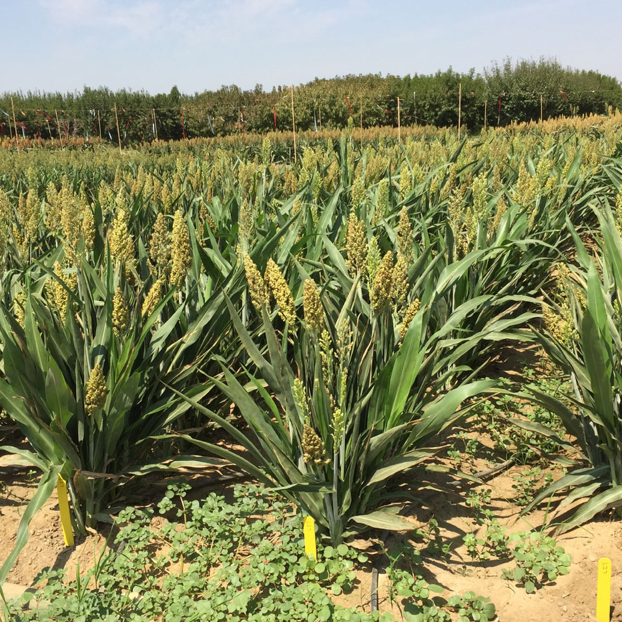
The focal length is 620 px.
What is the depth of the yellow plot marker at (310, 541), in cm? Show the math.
Edges: (309, 516), (310, 559)
True size parallel to the image plane ≈ 14.6 cm
Apparent size = √((310 - 309)² + (559 - 516)²) = 43 px
Distance = focal length × true size / apparent size = 620 × 14.6 / 43 = 210.5 cm
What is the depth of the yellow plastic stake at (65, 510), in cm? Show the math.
Edges: (59, 474), (70, 545)
True size parallel to the image plane ≈ 26.2 cm
Apparent size = √((70 - 59)² + (545 - 474)²) = 72 px
Distance = focal length × true size / apparent size = 620 × 26.2 / 72 = 225.6 cm
